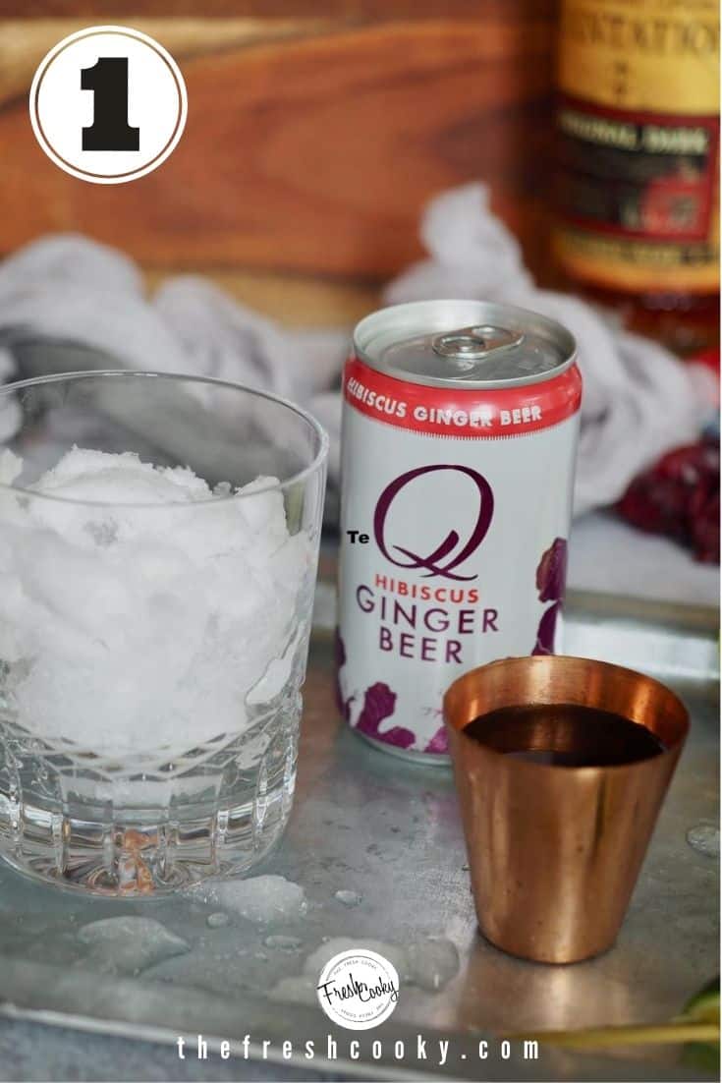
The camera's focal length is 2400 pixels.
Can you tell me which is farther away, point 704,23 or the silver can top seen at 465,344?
Point 704,23 lies farther out.
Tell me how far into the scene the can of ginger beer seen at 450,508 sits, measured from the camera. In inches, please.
Its depth is about 22.2in.
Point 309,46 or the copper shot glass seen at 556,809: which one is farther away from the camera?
Point 309,46, I'd say.
